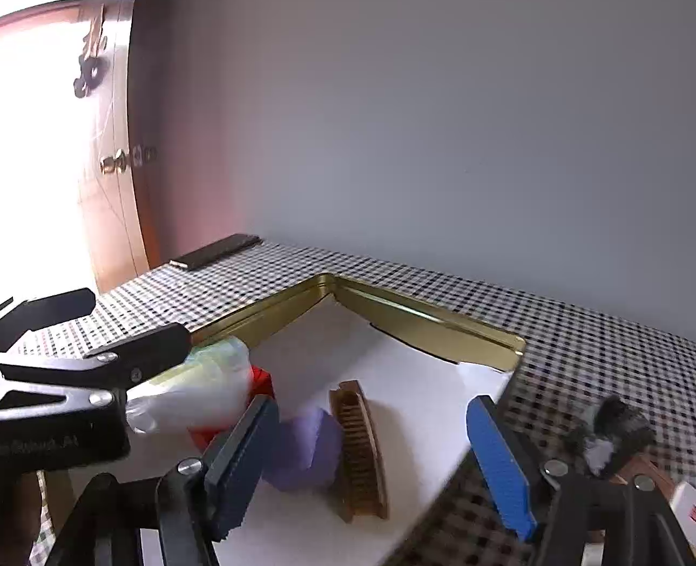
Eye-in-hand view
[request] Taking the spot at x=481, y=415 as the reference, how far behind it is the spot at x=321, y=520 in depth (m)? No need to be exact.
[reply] 0.04
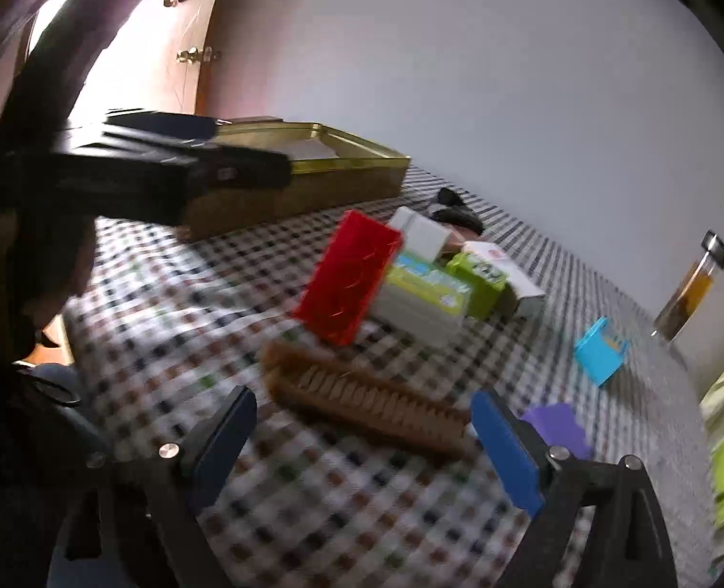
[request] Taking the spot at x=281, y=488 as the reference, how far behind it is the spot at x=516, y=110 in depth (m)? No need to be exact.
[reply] 0.31
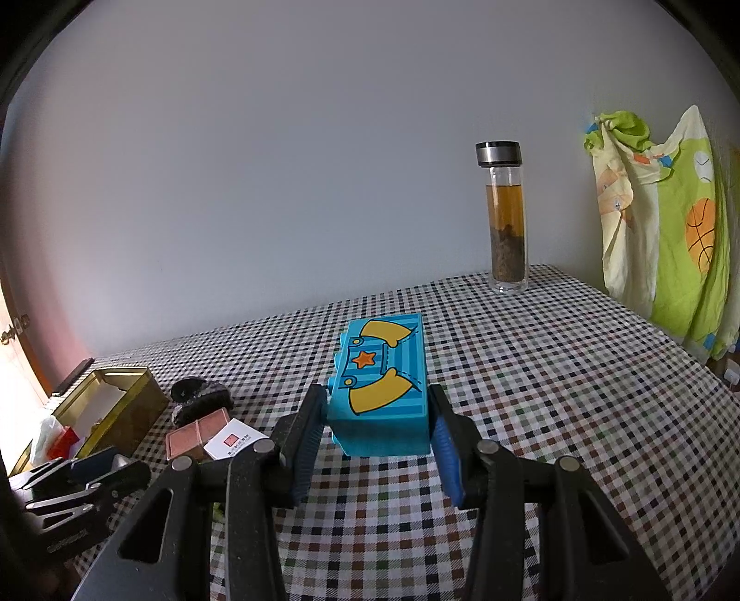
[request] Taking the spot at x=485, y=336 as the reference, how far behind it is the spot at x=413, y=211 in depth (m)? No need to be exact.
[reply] 0.12
